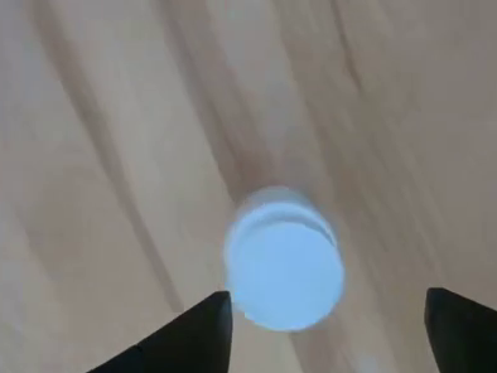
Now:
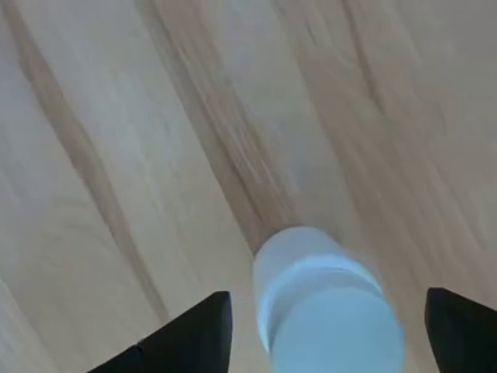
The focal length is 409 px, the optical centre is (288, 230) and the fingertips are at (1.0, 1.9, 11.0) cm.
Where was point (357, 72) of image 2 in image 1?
[339, 52]
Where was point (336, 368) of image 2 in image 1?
[284, 290]
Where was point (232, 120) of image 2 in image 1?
[224, 91]
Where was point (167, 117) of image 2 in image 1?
[168, 88]
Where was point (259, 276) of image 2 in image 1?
[234, 223]
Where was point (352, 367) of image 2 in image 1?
[298, 291]
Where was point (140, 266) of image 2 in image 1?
[134, 212]
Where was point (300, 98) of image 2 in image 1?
[285, 73]
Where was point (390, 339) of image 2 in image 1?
[330, 270]
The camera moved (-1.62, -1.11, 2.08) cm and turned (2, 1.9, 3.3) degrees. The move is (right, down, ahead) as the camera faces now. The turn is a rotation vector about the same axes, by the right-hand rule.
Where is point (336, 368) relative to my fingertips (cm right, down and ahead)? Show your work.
In image 1: (284, 290)
Lens distortion: small
Without the rotation = (284, 290) rotated by (-2, -1.9, -3.3) degrees = (274, 305)
Shift in y = 305 − 368 = -63 px
Pixels from centre = 305 − 230 = 75 px
Depth = (focal length × move down − pixels from centre × move ahead) / shift = (409 × (-1.11) − 75 × 2.08) / (-63) = (-453.99 − 156) / (-63) = -609.99 / (-63) = 9.7 cm
Right of the camera = (x − centre x) × depth / focal length = (336 − 288) × 9.7 / 409 = 1.1 cm
Down from the camera = (y − centre y) × depth / focal length = (368 − 230) × 9.7 / 409 = 3.3 cm
From the fingertips = (right, down, depth) − fingertips = (1.1, 3.3, 9.7) − (1.0, 1.9, 11.0) = (0.1, 1.4, -1.3) cm
Between the fingers? yes
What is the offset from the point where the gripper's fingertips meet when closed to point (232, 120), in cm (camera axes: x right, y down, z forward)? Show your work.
In image 1: (224, 91)
Lens distortion: small
Without the rotation = (224, 91) rotated by (-2, -1.9, -3.3) degrees = (203, 110)
Shift in x = 203 − 232 = -29 px
Pixels from centre = 203 − 288 = -85 px
Depth = (focal length × move right − pixels from centre × move ahead) / shift = (409 × (-1.62) − (-85) × 2.08) / (-29) = (-662.58 − (-176.8)) / (-29) = -485.78 / (-29) = 16.8 cm
Right of the camera = (x − centre x) × depth / focal length = (232 − 288) × 16.8 / 409 = -2.3 cm
Down from the camera = (y − centre y) × depth / focal length = (120 − 230) × 16.8 / 409 = -4.5 cm
From the fingertips = (right, down, depth) − fingertips = (-2.3, -4.5, 16.8) − (1.0, 1.9, 11.0) = (-3.3, -6.4, 5.8) cm
Between the fingers? no
